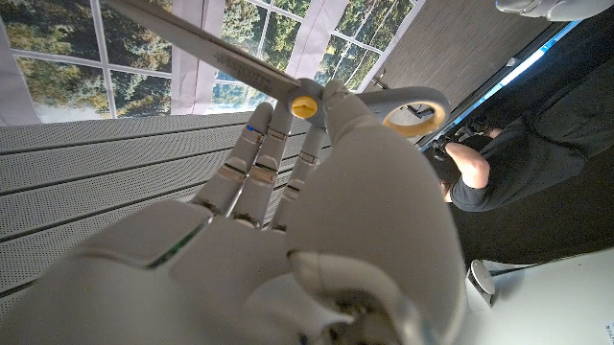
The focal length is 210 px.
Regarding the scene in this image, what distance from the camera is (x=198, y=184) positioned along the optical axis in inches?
51.54

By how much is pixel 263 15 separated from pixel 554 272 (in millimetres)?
2045

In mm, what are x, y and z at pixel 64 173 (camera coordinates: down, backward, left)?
(-26, -1023, 1179)

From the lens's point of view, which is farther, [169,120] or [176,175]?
[169,120]

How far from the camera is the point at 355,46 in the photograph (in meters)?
0.846

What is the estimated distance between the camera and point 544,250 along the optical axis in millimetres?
1521

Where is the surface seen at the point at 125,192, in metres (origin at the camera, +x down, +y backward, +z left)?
(0.059, -1.106, 0.963)

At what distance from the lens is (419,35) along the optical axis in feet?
5.149

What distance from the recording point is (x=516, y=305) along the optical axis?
1.361m

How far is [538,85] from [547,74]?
0.065 m

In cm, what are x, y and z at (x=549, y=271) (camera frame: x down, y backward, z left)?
(54.1, -136.0, -151.7)

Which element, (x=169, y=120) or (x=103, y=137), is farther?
(x=169, y=120)

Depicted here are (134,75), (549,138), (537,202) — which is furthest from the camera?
(537,202)

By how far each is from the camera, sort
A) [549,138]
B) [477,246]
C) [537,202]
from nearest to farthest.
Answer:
[549,138] < [537,202] < [477,246]

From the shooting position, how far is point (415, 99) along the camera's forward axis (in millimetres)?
134

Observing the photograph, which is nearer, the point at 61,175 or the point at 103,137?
the point at 61,175

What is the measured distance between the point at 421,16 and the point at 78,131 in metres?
2.220

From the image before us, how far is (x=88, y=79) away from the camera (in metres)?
0.442

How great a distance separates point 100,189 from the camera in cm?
106.0

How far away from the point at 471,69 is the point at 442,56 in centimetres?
21.6

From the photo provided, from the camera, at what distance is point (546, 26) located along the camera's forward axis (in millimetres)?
1272

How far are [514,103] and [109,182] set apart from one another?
8.245 feet

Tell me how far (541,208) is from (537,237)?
20.3cm
